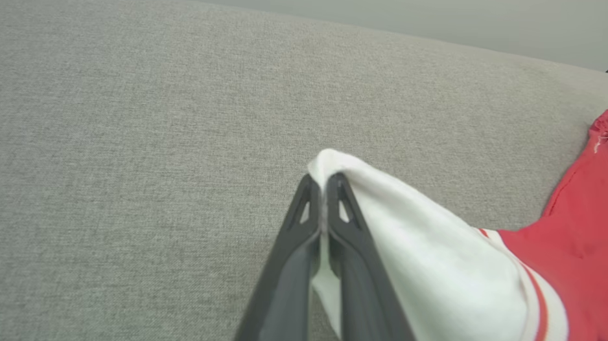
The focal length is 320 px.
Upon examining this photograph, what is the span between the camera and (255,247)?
169 mm

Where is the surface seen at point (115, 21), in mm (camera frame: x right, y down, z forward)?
(-163, -129, 267)

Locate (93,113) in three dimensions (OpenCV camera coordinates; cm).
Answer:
(-13.4, -3.6, 20.0)

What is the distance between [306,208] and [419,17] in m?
0.611

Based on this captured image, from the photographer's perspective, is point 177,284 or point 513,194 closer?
point 177,284

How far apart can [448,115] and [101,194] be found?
26.1 centimetres

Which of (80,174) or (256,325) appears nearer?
(256,325)

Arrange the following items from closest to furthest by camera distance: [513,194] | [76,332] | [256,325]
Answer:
[256,325] → [76,332] → [513,194]

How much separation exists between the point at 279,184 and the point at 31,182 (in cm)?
13.3

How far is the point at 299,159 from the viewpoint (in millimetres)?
208

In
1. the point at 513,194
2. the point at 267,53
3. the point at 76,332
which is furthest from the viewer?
the point at 267,53

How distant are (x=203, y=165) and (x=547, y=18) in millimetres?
724

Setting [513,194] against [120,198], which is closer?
[120,198]

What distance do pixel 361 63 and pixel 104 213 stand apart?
24.0 centimetres

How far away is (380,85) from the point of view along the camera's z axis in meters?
0.277

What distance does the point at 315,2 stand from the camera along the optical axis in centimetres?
54.8

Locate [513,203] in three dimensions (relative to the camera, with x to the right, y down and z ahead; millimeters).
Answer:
(151, 24, 221)

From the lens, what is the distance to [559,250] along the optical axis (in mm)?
202

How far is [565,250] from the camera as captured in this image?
0.668ft

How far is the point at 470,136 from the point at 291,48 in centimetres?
17.5

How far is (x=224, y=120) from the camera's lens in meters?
0.216

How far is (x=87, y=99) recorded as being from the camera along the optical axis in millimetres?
206

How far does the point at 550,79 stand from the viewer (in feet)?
1.252
